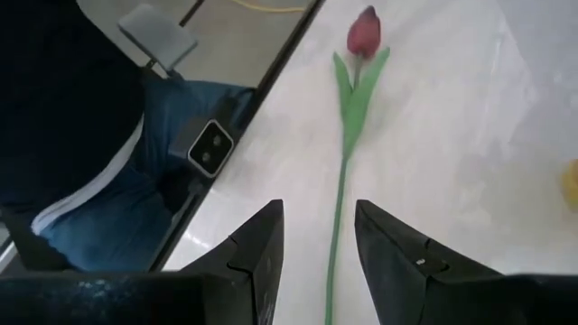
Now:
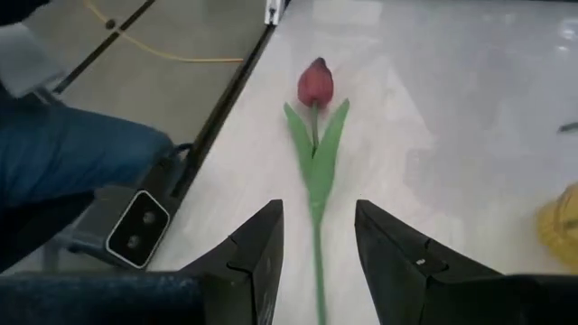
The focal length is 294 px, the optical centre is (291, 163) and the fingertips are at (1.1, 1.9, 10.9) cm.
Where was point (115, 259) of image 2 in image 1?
[194, 167]
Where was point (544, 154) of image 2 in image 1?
out of view
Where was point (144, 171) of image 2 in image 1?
[215, 106]
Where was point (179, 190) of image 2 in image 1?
[241, 124]
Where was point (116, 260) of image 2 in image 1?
[195, 168]
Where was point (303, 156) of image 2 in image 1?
[343, 98]
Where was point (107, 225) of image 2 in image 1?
[188, 142]
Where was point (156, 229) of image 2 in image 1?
[223, 150]
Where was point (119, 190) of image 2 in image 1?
[197, 120]
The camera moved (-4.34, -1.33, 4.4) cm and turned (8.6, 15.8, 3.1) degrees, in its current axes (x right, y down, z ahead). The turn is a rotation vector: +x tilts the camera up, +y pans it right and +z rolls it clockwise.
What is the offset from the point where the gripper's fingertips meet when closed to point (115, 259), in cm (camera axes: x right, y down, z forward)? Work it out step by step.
Same point in image 1: (194, 167)
Lens distortion: small
Corrected for the turn = (194, 167) rotated by (-8.6, -15.8, -3.1) degrees = (91, 224)
Disparity in y = 224 - 259 = -35 px
Pixels from centre = 224 - 163 = 61 px
Depth = (focal length * move down - pixels from centre * move ahead) / disparity = (294 * (-1.33) - 61 * 4.4) / (-35) = (-391.02 - 268.4) / (-35) = -659.42 / (-35) = 18.8 cm
Right of the camera ~ -11.5 cm
Down from the camera ~ 6.2 cm
Offset = (right, down, depth) - fingertips = (-11.5, 6.2, 18.8) - (1.1, 1.9, 10.9) = (-12.6, 4.3, 7.9) cm
Would closing now pinch that exact spot? no
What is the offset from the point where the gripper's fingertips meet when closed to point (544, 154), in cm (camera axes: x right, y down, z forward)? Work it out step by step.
Same point in image 1: out of view, so can't triangulate
Estimated depth ~ 25.0 cm
Right of the camera ~ 21.8 cm
Down from the camera ~ -0.7 cm
Offset = (right, down, depth) - fingertips = (21.8, -0.7, 25.0) - (1.1, 1.9, 10.9) = (20.7, -2.6, 14.1) cm
Would closing now pinch that exact spot? no
